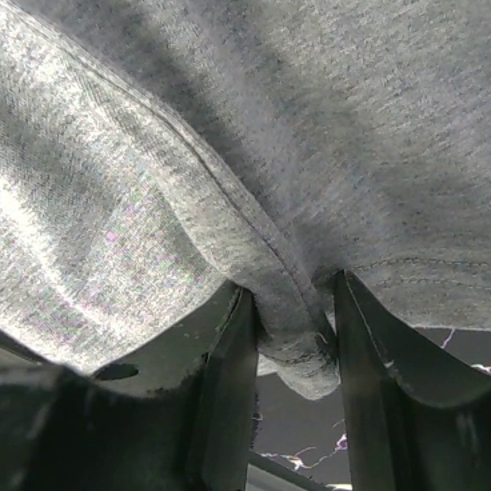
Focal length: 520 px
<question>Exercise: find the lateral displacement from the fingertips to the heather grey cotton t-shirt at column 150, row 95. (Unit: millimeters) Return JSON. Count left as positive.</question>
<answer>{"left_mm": 31}</answer>
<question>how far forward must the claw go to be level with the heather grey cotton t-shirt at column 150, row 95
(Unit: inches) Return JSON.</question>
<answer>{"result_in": 0.4}</answer>
